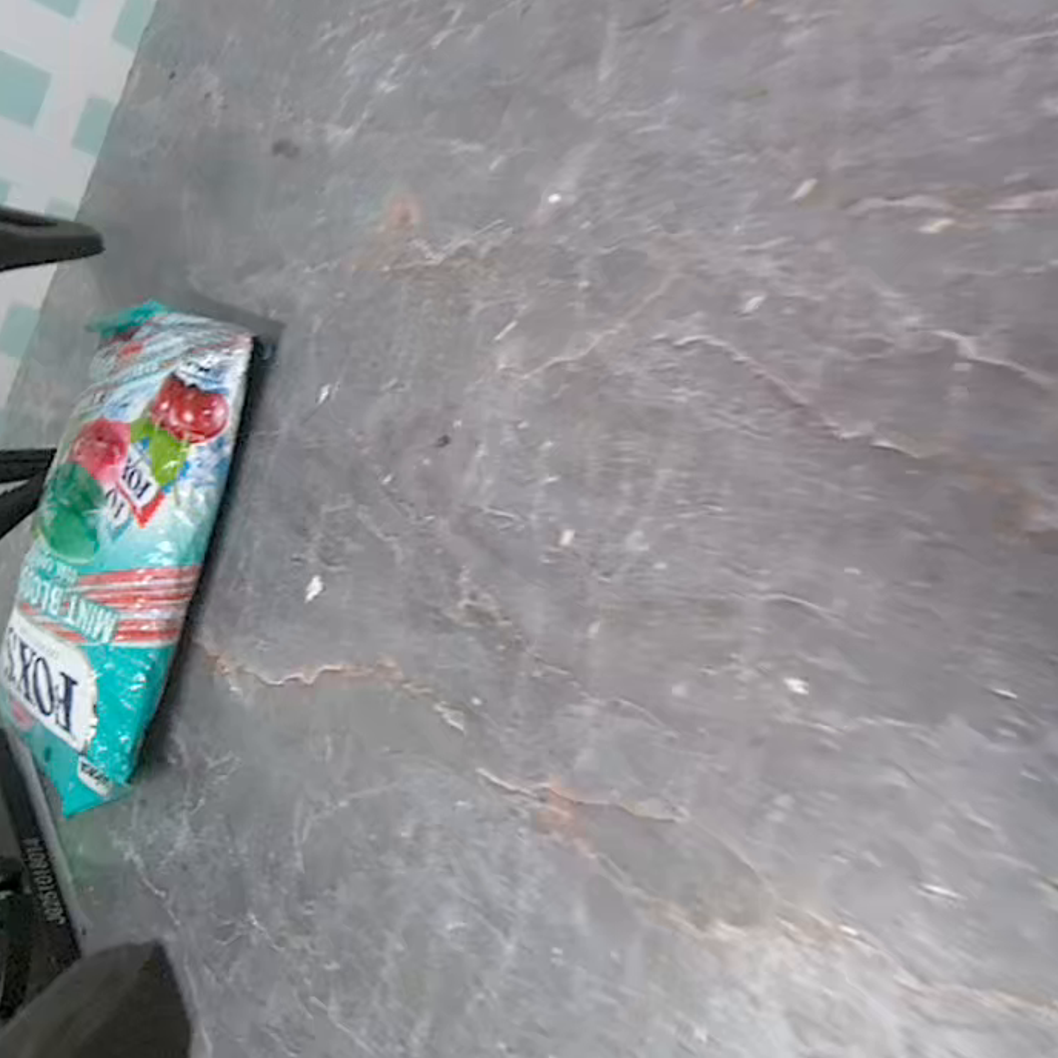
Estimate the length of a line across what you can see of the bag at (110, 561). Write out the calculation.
Physical size: about 16.5 cm
Edge pixels: (46, 770), (187, 315)
Size in pixels = sqrt((187 - 46)^2 + (770 - 315)^2) = 476 px
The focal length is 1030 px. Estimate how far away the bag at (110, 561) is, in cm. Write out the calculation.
Distance from the camera = focal length * physical size / size in pixels = 1030 * 16.5 / 476 = 35.7 cm
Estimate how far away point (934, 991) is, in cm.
16.7
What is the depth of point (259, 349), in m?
0.369
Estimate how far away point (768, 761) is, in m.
0.196
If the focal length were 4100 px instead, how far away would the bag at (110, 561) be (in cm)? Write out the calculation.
Distance from the camera = focal length * physical size / size in pixels = 4100 * 16.5 / 476 = 142.1 cm
